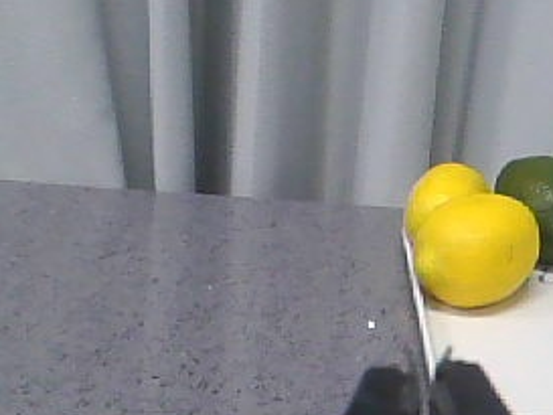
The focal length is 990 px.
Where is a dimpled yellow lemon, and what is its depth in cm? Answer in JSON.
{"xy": [481, 241], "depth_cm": 54.6}
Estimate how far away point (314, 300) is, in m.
0.569
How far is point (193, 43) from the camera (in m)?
0.719
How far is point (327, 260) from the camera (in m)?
0.627
